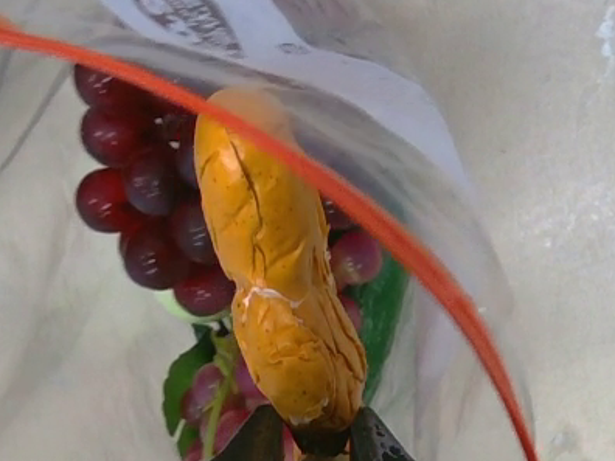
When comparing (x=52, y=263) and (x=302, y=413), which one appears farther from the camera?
(x=52, y=263)

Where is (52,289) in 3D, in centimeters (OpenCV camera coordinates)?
(-14.0, 3.3, 37.4)

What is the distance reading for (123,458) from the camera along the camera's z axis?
0.40m

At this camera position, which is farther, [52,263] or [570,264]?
[52,263]

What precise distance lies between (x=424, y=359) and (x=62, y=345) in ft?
0.68

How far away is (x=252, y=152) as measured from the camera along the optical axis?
4.14 inches

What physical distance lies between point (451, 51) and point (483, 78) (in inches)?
0.71

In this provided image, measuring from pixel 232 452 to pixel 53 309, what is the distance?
0.982 feet

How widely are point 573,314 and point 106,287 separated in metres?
0.24

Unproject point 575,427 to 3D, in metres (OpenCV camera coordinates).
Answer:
(0.137, 0.101, 0.335)

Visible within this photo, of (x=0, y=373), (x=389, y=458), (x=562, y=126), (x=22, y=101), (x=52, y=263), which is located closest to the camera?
(x=389, y=458)

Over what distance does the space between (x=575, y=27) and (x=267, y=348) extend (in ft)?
0.75

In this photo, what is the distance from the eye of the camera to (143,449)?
0.40 m

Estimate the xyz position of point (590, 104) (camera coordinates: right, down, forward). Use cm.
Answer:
(12.1, -5.3, 28.5)

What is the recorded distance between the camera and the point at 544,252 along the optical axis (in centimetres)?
30.9

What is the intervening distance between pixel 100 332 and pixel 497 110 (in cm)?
24.1

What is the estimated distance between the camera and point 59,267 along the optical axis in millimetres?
368

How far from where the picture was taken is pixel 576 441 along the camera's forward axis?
33.7cm

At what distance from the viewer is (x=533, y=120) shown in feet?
0.96

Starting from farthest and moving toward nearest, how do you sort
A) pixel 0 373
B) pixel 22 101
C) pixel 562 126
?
1. pixel 0 373
2. pixel 22 101
3. pixel 562 126

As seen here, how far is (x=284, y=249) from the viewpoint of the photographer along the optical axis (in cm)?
10.8

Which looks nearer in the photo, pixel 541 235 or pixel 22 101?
pixel 541 235

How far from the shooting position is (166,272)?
0.701ft
